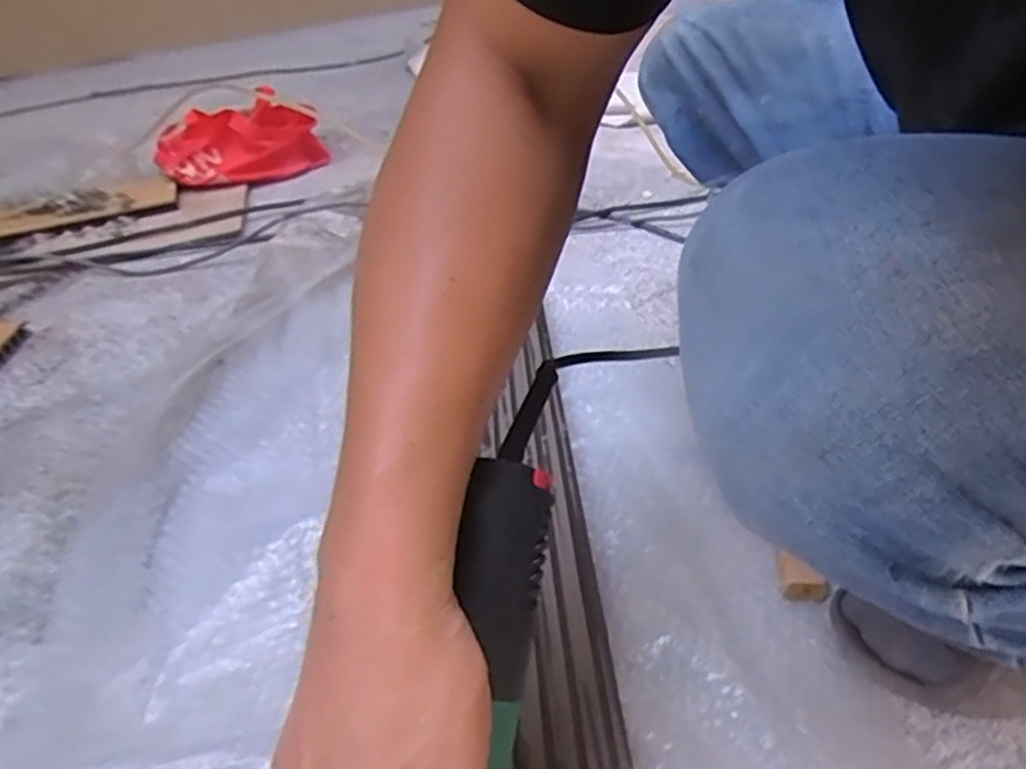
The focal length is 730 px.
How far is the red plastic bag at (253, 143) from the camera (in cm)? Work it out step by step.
Endpoints: (158, 167), (317, 116)
Physical span ≈ 32.1 cm
Span in pixels = √((317 - 158)² + (167 - 116)²) = 167 px
Distance = focal length · physical span / span in pixels = 730 · 32.1 / 167 = 140.3 cm
